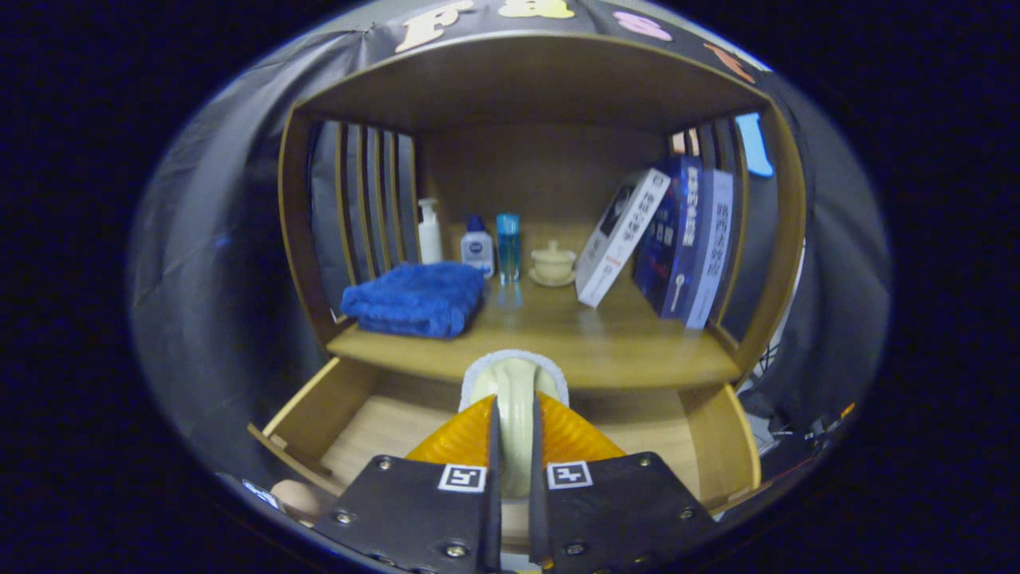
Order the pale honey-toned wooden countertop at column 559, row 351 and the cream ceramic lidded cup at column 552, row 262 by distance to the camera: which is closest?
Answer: the pale honey-toned wooden countertop
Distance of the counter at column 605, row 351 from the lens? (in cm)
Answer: approximately 28.6 cm
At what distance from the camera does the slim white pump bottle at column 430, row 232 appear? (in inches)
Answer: approximately 18.4 in
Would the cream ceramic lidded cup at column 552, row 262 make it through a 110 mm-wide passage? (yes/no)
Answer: yes
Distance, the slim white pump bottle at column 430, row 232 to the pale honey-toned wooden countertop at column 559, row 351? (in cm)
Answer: approximately 35.1 cm
